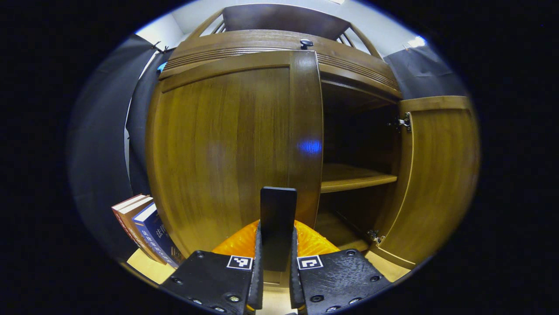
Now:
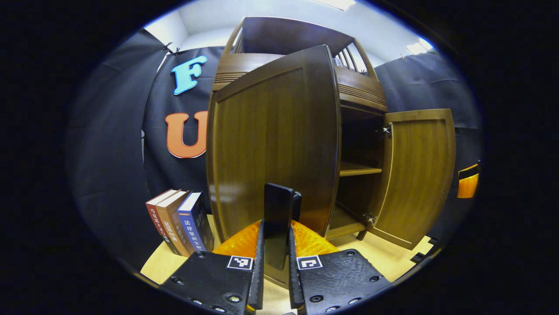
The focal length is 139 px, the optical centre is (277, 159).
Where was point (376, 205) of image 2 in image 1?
[385, 223]
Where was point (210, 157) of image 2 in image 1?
[151, 156]
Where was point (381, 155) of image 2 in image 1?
[397, 158]
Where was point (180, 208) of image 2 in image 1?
[136, 217]
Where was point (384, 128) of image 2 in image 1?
[400, 121]
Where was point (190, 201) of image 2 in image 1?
[149, 209]
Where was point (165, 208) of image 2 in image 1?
[125, 215]
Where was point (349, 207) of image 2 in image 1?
[350, 221]
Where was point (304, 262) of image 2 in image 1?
on the gripper
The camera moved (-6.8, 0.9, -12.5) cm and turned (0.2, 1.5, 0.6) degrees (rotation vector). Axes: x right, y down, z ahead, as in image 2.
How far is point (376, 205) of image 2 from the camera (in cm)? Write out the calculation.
Same point in image 1: (385, 223)
Lens distortion: too large to triangulate
Estimated depth ≈ 39.1 cm
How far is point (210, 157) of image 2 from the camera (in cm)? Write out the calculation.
Same point in image 1: (151, 156)
Lens distortion: too large to triangulate
Estimated depth ≈ 28.5 cm
